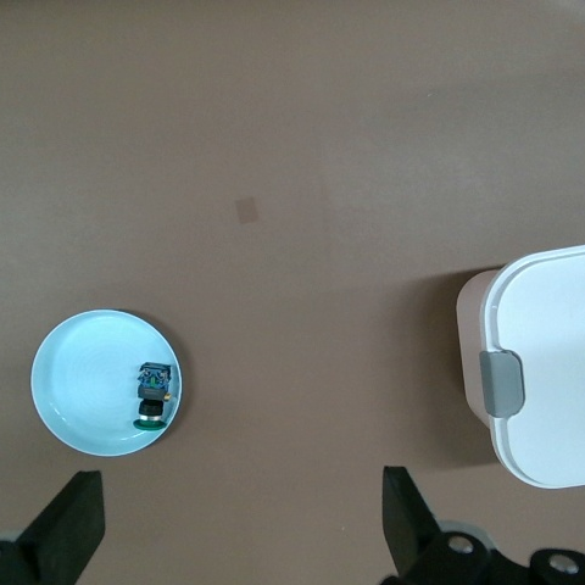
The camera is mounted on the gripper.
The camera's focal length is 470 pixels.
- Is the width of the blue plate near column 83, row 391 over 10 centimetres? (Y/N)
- Y.
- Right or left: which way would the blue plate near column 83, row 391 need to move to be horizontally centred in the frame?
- Right.
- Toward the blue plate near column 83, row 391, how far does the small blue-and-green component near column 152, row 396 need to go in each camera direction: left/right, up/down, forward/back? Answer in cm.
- Left 9.6 centimetres / up 0.0 centimetres / forward 2.8 centimetres.
